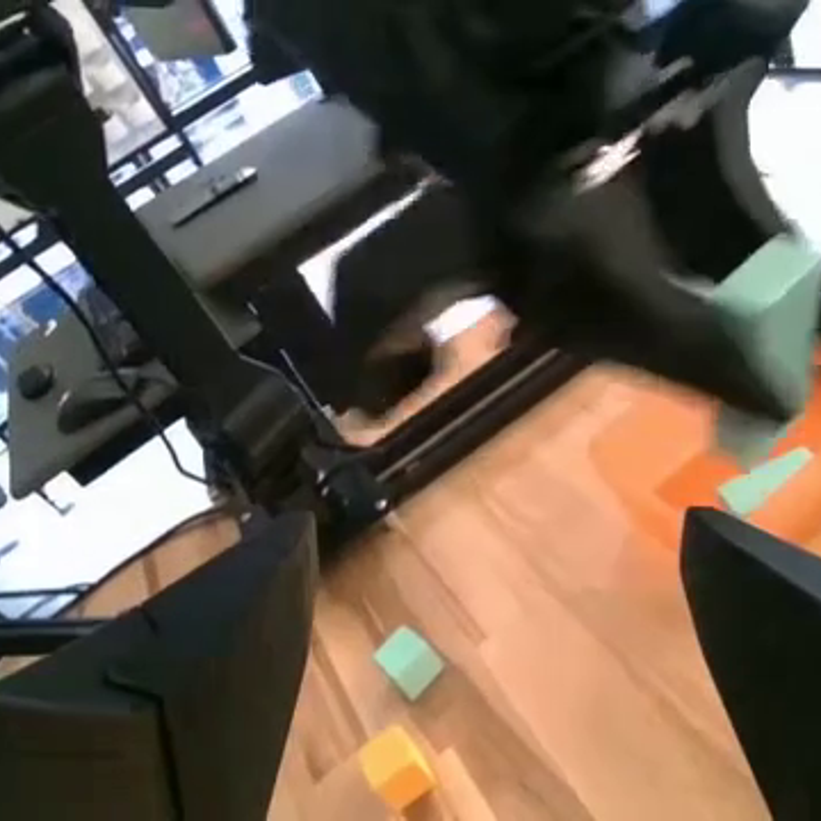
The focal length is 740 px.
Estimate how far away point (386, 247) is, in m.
0.19
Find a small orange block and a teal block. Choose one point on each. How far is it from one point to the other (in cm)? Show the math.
Small orange block: at (393, 765), depth ≈ 42.2 cm
Teal block: at (409, 660), depth ≈ 47.9 cm
Gap in the image plane ≈ 4.2 cm
Depth gap = 47.9 - 42.2 = 5.7 cm
Total distance = √(gap in the image plane² + depth gap²) = √(4.2² + 5.7²) = 7.1 cm
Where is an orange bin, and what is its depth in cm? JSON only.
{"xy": [662, 466], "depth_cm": 53.5}
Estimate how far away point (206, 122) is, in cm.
296.3
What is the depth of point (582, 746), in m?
0.41
